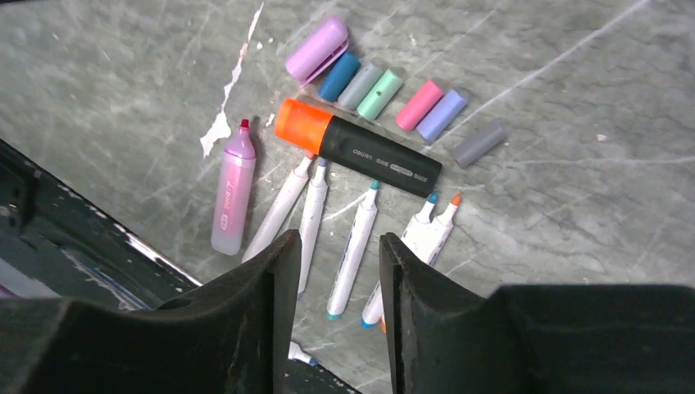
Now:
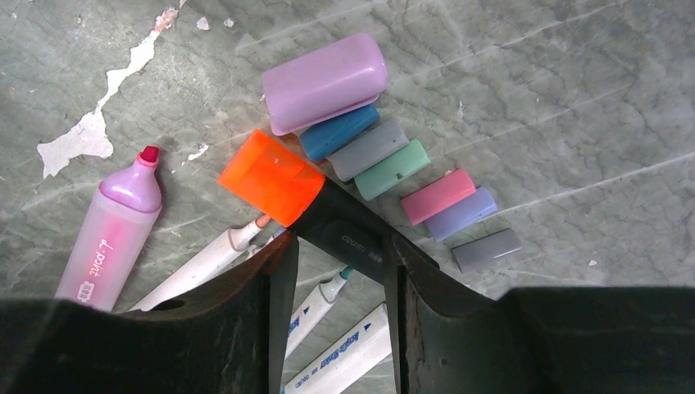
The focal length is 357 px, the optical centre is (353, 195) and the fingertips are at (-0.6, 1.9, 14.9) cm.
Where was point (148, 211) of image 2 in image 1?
[248, 158]
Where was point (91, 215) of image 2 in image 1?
[222, 168]
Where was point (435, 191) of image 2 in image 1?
[413, 101]
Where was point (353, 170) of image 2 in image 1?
[354, 102]
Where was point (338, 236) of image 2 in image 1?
[350, 152]
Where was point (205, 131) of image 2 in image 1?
[271, 106]
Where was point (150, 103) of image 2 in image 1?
[243, 97]
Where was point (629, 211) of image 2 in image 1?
[607, 75]
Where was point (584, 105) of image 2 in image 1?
[505, 3]
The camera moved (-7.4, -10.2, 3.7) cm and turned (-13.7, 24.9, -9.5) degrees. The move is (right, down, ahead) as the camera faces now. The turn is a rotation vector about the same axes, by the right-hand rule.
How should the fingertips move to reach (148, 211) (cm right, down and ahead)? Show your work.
In image 1: (248, 158)
Lens distortion: small
Without the rotation = (248, 158) rotated by (13.7, -24.9, 9.5) degrees = (42, 3)
Disparity in y = 3 - 211 = -208 px
Pixels from centre = 3 - 195 = -192 px
Depth = (focal length · move down - pixels from centre · move ahead) / disparity = (357 · (-10.2) - (-192) · 3.7) / (-208) = (-3641.4 - (-710.4)) / (-208) = -2931 / (-208) = 14.1 cm
Right of the camera = (x - centre x) · depth / focal length = (148 - 353) · 14.1 / 357 = -8.1 cm
Down from the camera = (y - centre y) · depth / focal length = (211 - 195) · 14.1 / 357 = 0.6 cm
Offset = (right, down, depth) - fingertips = (-8.1, 0.6, 14.1) - (-0.6, 1.9, 14.9) = (-7.5, -1.3, -0.8) cm
Would closing now pinch that exact spot? no
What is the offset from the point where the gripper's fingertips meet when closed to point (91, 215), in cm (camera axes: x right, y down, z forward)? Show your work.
In image 1: (222, 168)
Lens distortion: small
Without the rotation = (222, 168) rotated by (13.7, -24.9, 9.5) degrees = (-5, 5)
Disparity in y = 5 - 215 = -210 px
Pixels from centre = 5 - 195 = -190 px
Depth = (focal length · move down - pixels from centre · move ahead) / disparity = (357 · (-10.2) - (-190) · 3.7) / (-210) = (-3641.4 - (-703)) / (-210) = -2938.4 / (-210) = 14.0 cm
Right of the camera = (x - centre x) · depth / focal length = (91 - 353) · 14.0 / 357 = -10.3 cm
Down from the camera = (y - centre y) · depth / focal length = (215 - 195) · 14.0 / 357 = 0.8 cm
Offset = (right, down, depth) - fingertips = (-10.3, 0.8, 14.0) - (-0.6, 1.9, 14.9) = (-9.7, -1.1, -0.9) cm
Would closing now pinch that exact spot? no
